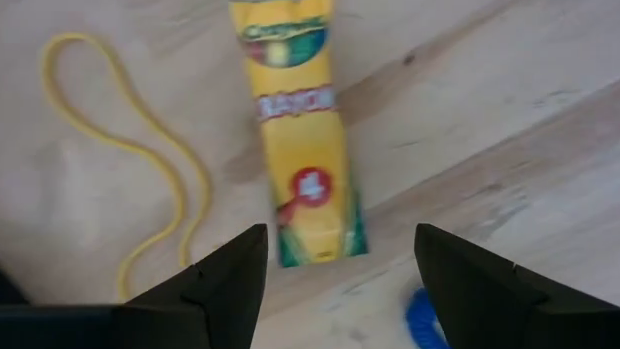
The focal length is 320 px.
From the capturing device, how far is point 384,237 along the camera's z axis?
0.458 ft

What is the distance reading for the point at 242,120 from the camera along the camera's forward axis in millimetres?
133

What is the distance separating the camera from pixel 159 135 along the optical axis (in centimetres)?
13.9

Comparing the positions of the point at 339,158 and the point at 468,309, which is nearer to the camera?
the point at 468,309

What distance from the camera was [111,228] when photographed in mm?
155

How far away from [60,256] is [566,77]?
238 mm

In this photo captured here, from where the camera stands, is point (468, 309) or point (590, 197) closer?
point (468, 309)

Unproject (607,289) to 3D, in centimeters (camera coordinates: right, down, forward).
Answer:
(12.5, 4.8, 13.4)

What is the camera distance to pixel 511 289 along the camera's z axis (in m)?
0.06

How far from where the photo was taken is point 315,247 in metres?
0.12

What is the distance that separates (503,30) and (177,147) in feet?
0.44

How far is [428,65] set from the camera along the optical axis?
0.391ft

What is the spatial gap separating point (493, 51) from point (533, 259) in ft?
0.28

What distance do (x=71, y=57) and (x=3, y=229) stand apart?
0.327 feet

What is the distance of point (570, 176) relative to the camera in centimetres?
12.4

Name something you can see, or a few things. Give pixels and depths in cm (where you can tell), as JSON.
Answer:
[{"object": "yellow rubber band", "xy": [154, 156]}, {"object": "yellow crayon box", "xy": [297, 125], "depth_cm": 10.8}, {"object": "blue ring", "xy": [426, 322]}]

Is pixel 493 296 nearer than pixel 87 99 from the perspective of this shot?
Yes

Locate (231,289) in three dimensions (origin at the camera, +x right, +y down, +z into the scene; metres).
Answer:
(-0.017, 0.025, 0.071)
